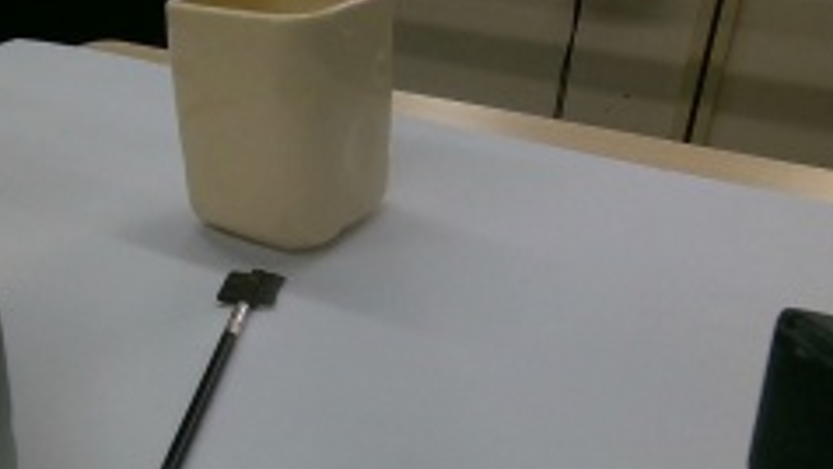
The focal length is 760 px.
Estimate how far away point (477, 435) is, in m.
0.25
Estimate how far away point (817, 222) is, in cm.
36.9
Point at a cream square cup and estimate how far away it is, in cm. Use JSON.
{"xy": [278, 36], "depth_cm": 30.0}
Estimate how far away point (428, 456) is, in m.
0.24
